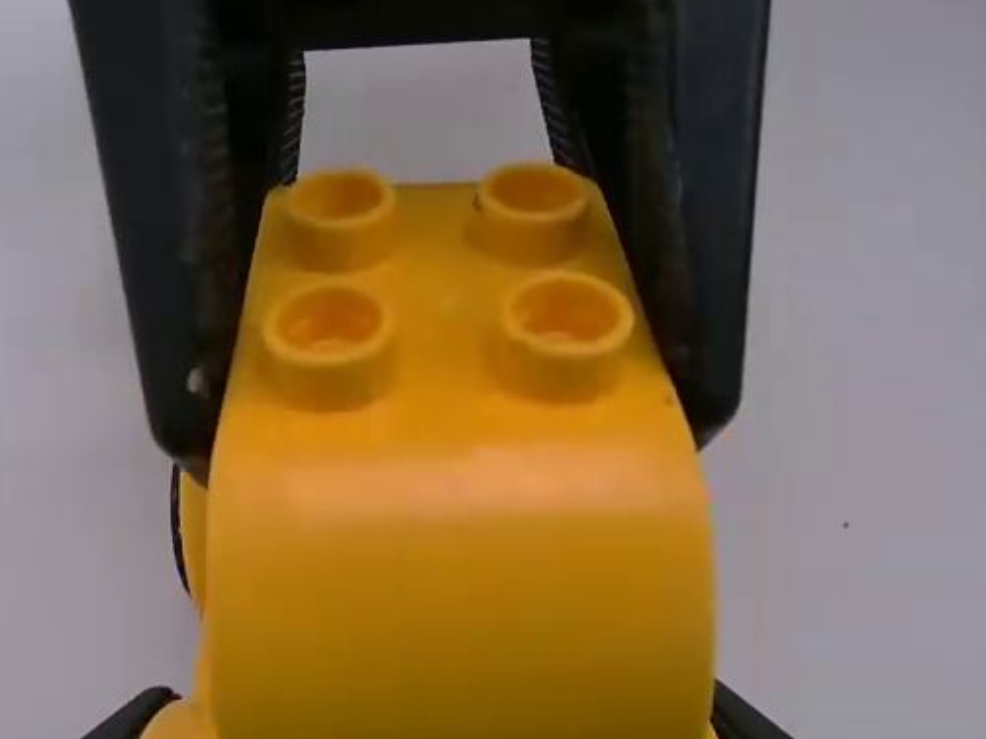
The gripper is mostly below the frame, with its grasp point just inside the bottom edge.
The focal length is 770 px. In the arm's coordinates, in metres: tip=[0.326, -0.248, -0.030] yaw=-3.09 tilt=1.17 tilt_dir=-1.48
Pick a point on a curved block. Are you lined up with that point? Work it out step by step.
Curved block: pixel (461, 628)
Where the gripper would land if lowered vertically: (430, 726)
Gap right in the image ≈ 0.006 m
Gap up in the image ≈ -0.012 m (measured parallel to the ground, though from here the point appears above the landing spot)
Image right, in the arm's axes = (cos(yaw), sin(yaw)) = (cos(-3.09), sin(-3.09)) = (-0.999, -0.052)
Image up, in the arm's axes = (-sin(yaw), cos(yaw)) = (0.052, -0.999)
Move = gap right × image right + gap up × image up = 0.006 × (-0.999, -0.052) + (-0.012) × (0.052, -0.999) = (-0.007, 0.012) m
Target = tip + move = (0.326, -0.248) + (-0.007, 0.012) = (0.319, -0.236) m
Length of the move = √((-0.007)² + 0.012²) = 0.014 m
Lined up (within 0.02 m)? 0.014 < 0.02, so yes
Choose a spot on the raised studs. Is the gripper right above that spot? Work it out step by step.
Raised studs: pixel (328, 332)
Where the gripper would land if lowered vertically: (430, 726)
Gap right in the image ≈ -0.002 m
Gap up in the image ≈ 0.010 m
Image right, in the arm's axes = (cos(yaw), sin(yaw)) = (cos(-3.09), sin(-3.09)) = (-0.999, -0.052)
Image up, in the arm's axes = (-sin(yaw), cos(yaw)) = (0.052, -0.999)
Move = gap right × image right + gap up × image up = -0.002 × (-0.999, -0.052) + 0.010 × (0.052, -0.999) = (0.003, -0.010) m
Target = tip + move = (0.326, -0.248) + (0.003, -0.010) = (0.329, -0.258) m
Length of the move = √(0.003² + (-0.010)²) = 0.010 m
Lined up (within 0.02 m)? 0.010 < 0.02, so yes
